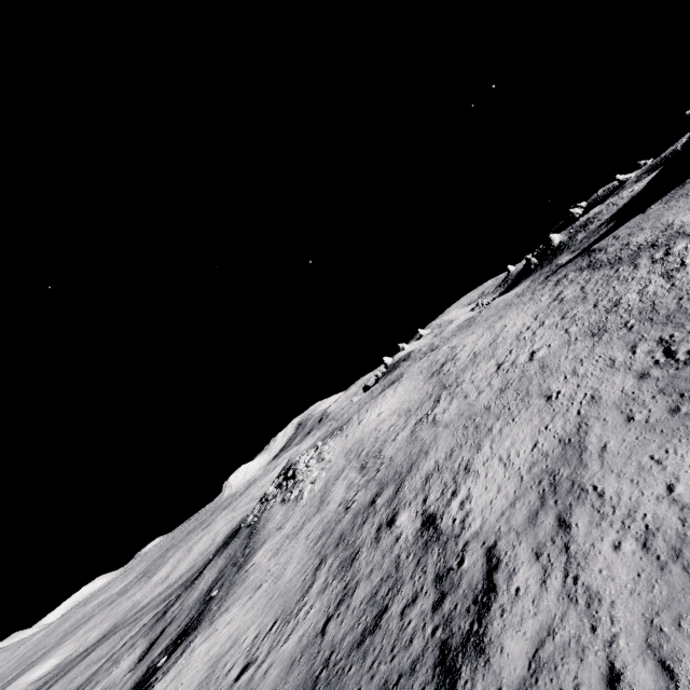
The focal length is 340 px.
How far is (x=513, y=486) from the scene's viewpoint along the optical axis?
15367 mm

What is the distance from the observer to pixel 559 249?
7444 cm

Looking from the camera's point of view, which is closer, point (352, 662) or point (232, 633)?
point (352, 662)

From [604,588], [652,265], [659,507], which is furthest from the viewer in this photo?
[652,265]

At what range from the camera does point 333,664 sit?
1338cm

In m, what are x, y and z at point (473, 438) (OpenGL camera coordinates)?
(8.04, -5.82, -21.53)

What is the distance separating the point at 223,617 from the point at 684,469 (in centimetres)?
2754

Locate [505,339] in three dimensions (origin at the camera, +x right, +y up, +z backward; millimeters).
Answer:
(15706, 582, -33844)

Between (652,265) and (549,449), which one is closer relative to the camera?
(549,449)

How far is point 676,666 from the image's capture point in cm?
675

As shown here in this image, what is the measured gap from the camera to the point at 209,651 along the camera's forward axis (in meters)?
21.1

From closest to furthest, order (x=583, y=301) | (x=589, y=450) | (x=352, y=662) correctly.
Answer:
(x=352, y=662), (x=589, y=450), (x=583, y=301)

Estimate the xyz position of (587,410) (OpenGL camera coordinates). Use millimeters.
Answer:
(11488, -3096, -16375)

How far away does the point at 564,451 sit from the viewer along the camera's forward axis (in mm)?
15062

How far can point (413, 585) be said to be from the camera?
14289mm

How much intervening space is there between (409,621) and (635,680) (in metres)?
7.48

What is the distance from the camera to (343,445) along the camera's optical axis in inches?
1517

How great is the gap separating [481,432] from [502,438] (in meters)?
2.18

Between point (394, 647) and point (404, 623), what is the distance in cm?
88

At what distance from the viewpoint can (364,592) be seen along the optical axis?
16016 millimetres

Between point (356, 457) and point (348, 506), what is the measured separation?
7.83 meters

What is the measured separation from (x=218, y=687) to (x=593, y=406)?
912 inches

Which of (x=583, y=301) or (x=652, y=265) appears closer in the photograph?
(x=652, y=265)
